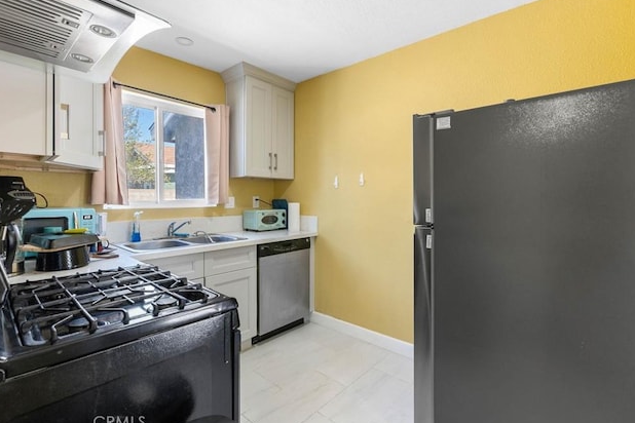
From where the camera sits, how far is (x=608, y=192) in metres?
0.91

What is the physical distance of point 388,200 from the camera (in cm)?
251

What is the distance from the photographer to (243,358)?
2.34 m

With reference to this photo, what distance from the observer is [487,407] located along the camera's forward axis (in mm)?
1137

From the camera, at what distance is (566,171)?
97 centimetres

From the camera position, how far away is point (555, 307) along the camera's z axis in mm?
995

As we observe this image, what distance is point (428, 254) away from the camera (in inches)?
50.9

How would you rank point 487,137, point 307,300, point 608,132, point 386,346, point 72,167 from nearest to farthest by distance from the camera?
point 608,132 < point 487,137 < point 72,167 < point 386,346 < point 307,300

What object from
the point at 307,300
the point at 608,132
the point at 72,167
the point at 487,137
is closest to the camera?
the point at 608,132

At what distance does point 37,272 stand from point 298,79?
2.56 meters

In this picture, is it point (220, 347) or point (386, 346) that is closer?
point (220, 347)

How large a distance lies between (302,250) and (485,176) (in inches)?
79.0

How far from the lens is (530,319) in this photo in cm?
104

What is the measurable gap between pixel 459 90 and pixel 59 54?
2.23 metres

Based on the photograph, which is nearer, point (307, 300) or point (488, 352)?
point (488, 352)

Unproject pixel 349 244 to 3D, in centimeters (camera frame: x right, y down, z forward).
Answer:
(29, 30, 278)

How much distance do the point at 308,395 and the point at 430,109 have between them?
2.14 m

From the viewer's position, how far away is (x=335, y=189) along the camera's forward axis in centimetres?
288

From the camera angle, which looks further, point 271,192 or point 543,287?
point 271,192

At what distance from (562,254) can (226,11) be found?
2.18 meters

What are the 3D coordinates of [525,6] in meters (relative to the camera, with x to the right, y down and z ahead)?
(1.28, -1.26, 1.89)

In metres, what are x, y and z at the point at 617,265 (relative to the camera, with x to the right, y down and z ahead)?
(0.88, 0.16, 0.90)

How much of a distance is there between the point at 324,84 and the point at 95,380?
2813 mm
